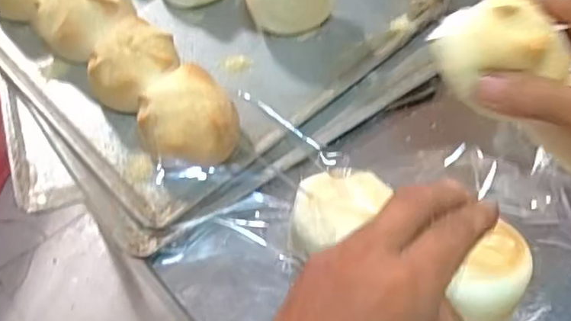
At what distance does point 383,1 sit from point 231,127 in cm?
20.4

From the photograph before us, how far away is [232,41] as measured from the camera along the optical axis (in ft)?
1.572

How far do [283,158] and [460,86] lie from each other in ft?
0.458

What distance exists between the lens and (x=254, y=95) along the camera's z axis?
44.3cm

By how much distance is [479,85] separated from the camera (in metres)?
0.321

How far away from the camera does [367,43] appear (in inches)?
19.02

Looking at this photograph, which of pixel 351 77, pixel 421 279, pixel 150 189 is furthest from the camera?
pixel 351 77

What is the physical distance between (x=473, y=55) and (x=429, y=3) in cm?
20.6

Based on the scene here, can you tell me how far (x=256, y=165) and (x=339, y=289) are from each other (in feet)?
0.588

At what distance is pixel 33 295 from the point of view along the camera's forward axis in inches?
42.97

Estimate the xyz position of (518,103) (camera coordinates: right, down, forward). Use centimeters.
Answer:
(11.9, -3.0, 31.0)

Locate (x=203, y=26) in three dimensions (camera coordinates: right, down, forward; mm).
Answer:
(-71, -115, 486)

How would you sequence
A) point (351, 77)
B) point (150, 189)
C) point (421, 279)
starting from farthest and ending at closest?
point (351, 77)
point (150, 189)
point (421, 279)

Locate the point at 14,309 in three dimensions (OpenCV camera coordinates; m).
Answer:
(-0.516, 0.283, 1.074)

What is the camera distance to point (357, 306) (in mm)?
239

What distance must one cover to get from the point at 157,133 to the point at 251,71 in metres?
0.114

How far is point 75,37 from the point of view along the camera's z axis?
428mm

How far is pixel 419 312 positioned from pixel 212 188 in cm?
19.0

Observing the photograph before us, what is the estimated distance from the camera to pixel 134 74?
0.399m

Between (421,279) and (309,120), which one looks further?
(309,120)

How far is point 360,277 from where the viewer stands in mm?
242

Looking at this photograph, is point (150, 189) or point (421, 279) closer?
point (421, 279)
